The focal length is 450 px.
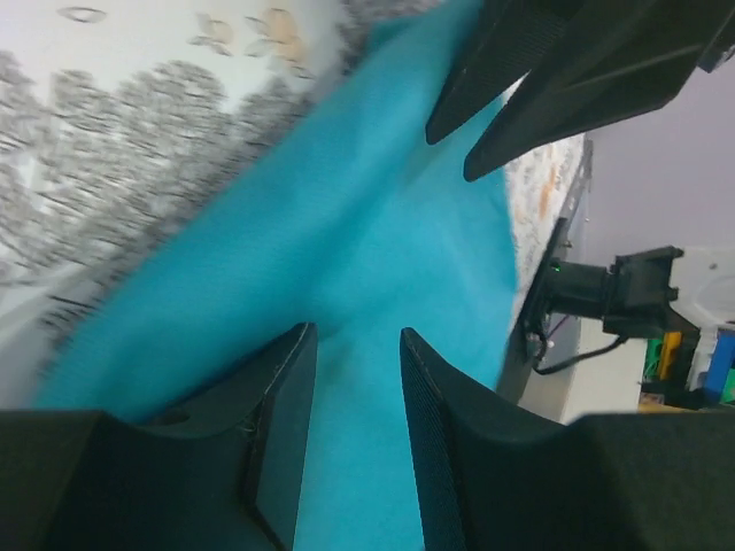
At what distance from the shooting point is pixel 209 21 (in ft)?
0.382

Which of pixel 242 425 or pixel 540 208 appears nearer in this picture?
pixel 242 425

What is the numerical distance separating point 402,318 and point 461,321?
2.30 inches

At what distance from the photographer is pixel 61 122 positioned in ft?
0.300

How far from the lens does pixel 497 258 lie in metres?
0.268

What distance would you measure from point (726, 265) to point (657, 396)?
3.085 m

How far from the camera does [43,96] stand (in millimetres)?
88

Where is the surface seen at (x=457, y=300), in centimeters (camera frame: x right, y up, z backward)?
(5.1, -1.1, -23.3)

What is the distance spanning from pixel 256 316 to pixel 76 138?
0.059 meters

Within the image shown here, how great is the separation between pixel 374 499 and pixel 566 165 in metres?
0.509

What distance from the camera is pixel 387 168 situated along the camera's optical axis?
0.162 m

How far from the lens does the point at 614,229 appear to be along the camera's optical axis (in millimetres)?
767

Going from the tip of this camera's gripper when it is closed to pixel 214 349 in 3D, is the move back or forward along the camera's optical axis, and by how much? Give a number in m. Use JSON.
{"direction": "back", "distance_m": 0.037}

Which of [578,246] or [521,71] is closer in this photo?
[521,71]

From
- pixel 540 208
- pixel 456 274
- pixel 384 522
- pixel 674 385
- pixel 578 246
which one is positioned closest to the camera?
pixel 384 522

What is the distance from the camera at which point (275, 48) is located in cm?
13.7

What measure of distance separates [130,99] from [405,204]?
11.0cm

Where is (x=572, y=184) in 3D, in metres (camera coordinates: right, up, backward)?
(0.293, 0.130, -0.612)

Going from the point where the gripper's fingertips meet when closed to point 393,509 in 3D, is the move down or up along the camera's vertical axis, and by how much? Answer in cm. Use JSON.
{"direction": "down", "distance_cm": 8.5}

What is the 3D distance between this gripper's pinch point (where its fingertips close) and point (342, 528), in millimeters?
81

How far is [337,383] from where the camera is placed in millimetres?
165

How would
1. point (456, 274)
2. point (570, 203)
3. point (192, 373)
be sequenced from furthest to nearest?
1. point (570, 203)
2. point (456, 274)
3. point (192, 373)

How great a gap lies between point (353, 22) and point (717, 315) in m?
0.433

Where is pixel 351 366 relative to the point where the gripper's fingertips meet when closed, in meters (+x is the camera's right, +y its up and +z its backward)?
(-0.001, -0.015, -0.022)

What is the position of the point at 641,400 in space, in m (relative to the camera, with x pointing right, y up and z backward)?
(1.798, -0.765, -2.830)

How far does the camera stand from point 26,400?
0.093 m

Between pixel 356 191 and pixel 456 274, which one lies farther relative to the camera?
pixel 456 274
